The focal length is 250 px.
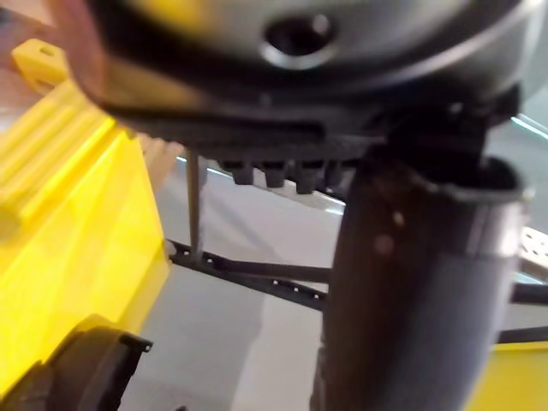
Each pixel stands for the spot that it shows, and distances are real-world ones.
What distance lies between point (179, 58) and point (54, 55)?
23.8 centimetres

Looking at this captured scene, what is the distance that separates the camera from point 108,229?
0.804ft

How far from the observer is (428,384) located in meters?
0.061

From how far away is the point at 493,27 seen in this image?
0.140 feet

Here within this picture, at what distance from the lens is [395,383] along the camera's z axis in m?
0.062

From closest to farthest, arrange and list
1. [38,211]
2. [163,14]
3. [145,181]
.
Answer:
[163,14] < [38,211] < [145,181]

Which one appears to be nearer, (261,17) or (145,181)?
(261,17)

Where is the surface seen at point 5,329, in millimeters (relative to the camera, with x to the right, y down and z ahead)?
(-171, 67, 152)

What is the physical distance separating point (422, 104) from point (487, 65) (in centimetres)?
1.2

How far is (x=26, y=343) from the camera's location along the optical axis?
7.06 inches

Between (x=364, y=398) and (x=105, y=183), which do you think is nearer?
(x=364, y=398)

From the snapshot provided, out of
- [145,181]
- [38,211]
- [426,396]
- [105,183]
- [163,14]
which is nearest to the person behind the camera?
[163,14]

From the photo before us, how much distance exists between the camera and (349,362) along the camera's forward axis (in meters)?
0.068

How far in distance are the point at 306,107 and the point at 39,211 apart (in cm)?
18.9

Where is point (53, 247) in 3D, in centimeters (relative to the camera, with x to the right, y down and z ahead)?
(-15.8, 1.9, 17.4)

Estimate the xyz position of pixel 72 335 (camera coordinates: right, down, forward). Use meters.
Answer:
(-0.212, 0.115, 0.253)

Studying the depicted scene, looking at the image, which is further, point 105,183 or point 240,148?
point 105,183

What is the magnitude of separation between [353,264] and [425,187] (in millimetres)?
25

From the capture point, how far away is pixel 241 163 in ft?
0.295

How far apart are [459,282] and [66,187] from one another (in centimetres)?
22.1

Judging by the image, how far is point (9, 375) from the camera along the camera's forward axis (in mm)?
172

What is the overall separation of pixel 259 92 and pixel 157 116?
22 millimetres

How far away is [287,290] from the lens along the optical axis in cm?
64.5
